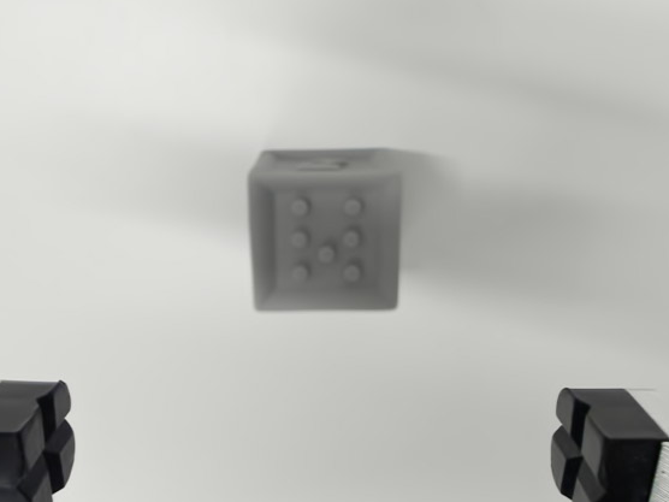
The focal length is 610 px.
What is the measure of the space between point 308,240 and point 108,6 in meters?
0.128

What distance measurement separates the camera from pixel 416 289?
28.3cm

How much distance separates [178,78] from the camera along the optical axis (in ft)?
0.835

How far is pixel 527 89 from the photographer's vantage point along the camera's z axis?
256 millimetres

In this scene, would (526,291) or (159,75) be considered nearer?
(159,75)

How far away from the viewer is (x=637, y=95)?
0.258 metres

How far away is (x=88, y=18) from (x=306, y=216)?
125 millimetres

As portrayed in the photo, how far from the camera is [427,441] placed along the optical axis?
1.008 feet

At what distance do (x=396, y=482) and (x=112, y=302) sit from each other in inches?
6.57

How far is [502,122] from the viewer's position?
0.260 m

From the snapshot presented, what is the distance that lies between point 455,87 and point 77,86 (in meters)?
0.159

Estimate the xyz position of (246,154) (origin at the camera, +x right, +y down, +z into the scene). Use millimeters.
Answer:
(-38, -42, 264)

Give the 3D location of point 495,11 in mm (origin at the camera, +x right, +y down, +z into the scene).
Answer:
(65, -97, 247)

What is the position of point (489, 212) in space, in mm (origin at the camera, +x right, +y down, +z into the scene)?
(69, -17, 272)

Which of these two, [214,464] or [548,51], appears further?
[214,464]

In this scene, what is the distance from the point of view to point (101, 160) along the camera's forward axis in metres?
0.265

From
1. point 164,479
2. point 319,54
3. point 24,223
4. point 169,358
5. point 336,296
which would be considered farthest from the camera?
point 164,479

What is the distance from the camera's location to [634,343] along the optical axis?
0.957ft

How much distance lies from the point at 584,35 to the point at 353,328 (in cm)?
16.0

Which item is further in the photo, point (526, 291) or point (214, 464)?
point (214, 464)

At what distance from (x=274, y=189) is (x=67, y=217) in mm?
114

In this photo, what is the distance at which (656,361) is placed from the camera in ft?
0.967

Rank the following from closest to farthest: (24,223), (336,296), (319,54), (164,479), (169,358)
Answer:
1. (336,296)
2. (319,54)
3. (24,223)
4. (169,358)
5. (164,479)
